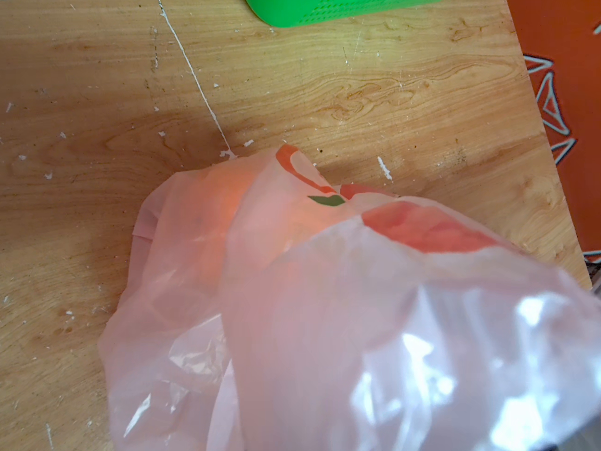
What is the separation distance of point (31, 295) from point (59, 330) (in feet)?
0.088

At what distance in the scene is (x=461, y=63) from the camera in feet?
1.475

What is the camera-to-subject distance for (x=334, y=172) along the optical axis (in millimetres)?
316

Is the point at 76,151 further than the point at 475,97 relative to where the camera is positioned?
No

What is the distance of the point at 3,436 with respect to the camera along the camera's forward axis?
17.2cm

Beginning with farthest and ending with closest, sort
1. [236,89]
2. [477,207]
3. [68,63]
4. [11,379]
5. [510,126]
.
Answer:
[510,126], [477,207], [236,89], [68,63], [11,379]

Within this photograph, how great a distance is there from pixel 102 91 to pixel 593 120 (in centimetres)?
74.0

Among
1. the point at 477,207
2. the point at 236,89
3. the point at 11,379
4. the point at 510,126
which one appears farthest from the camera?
the point at 510,126

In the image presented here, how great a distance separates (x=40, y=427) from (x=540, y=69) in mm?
821

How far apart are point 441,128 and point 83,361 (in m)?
0.434

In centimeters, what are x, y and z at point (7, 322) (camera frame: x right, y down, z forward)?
(-17.9, 5.5, 17.7)

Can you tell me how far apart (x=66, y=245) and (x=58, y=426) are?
0.347ft

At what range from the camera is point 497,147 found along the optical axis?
1.553 feet

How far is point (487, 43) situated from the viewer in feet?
1.618

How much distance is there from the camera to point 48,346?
18.6 cm

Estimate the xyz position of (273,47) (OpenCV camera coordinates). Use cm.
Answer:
(-2.7, -15.9, 29.4)

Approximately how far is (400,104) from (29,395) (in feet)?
1.363

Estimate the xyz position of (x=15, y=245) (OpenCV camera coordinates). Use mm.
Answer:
(-179, 12, 182)

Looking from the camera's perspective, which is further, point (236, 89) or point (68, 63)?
point (236, 89)

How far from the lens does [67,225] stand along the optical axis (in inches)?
7.76

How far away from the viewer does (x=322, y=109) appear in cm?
31.7

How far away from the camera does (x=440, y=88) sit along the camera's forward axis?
16.54 inches

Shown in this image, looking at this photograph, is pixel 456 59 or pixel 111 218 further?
pixel 456 59
